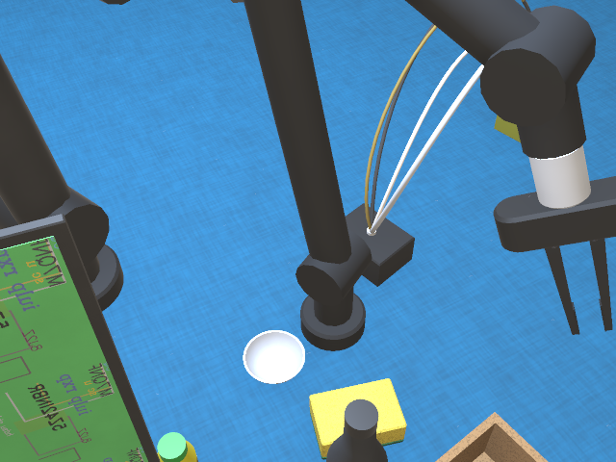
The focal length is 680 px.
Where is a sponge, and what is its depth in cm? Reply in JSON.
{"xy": [335, 404], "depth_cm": 81.7}
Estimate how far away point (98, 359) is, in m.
0.504
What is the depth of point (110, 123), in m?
1.256
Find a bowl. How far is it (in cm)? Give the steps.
Pixel: (273, 356)
Opposite edges: (243, 357), (304, 357)
Size in pixels = 304 − 243 = 61 px
Physical size ≈ 7.9 cm
Distance from the camera = focal length × physical size ÷ size in pixels = 680 × 7.9 ÷ 61 = 88.1 cm
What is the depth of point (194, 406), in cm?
86.3
